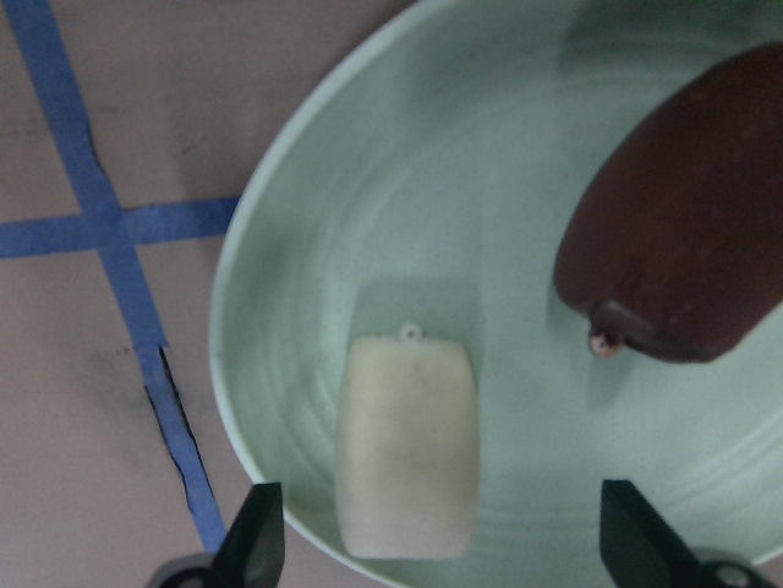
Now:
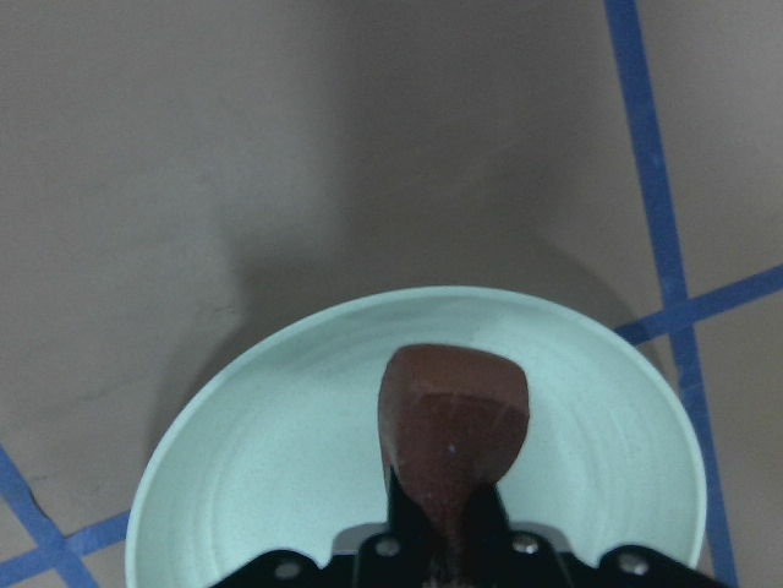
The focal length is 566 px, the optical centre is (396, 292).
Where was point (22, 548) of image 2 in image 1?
[60, 208]
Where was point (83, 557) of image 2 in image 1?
[140, 246]
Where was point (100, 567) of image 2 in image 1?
[159, 266]
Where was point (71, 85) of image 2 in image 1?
out of view
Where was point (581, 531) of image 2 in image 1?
[754, 400]
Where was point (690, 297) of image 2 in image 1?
out of view
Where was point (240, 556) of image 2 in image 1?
[346, 306]
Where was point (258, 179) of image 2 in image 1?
out of view
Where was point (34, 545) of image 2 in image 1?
[77, 209]
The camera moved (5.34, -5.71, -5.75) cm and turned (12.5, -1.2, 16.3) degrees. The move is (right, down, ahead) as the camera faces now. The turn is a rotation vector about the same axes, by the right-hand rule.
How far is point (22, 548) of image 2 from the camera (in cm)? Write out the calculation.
Same point in image 1: (60, 208)
Lens distortion: small
Without the rotation = (60, 208) rotated by (-12.5, 1.2, -16.3) degrees = (80, 427)
Disparity in y = 427 − 548 = -121 px
Pixels from centre = 427 − 292 = 135 px
Depth = (focal length × move down − pixels from centre × move ahead) / disparity = (566 × (-5.71) − 135 × (-5.75)) / (-121) = (-3231.86 − (-776.25)) / (-121) = -2455.61 / (-121) = 20.3 cm
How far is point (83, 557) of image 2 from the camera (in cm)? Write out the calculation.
Same point in image 1: (140, 246)
Lens distortion: small
Without the rotation = (140, 246) rotated by (-12.5, 1.2, -16.3) degrees = (164, 442)
Disparity in y = 442 − 557 = -115 px
Pixels from centre = 442 − 292 = 150 px
Depth = (focal length × move down − pixels from centre × move ahead) / disparity = (566 × (-5.71) − 150 × (-5.75)) / (-115) = (-3231.86 − (-862.5)) / (-115) = -2369.36 / (-115) = 20.6 cm
